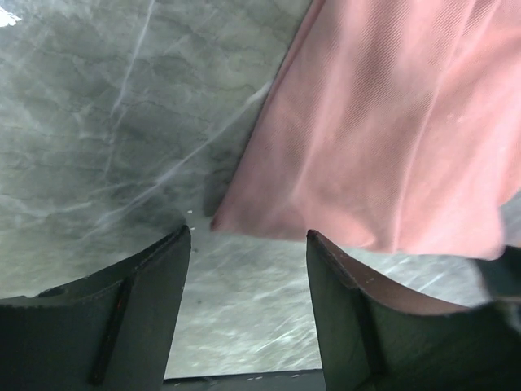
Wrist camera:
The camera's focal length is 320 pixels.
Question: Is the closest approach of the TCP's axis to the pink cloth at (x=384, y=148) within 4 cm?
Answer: No

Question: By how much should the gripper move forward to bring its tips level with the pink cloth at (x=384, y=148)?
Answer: 4 cm

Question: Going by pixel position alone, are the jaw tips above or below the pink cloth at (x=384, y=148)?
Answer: Below

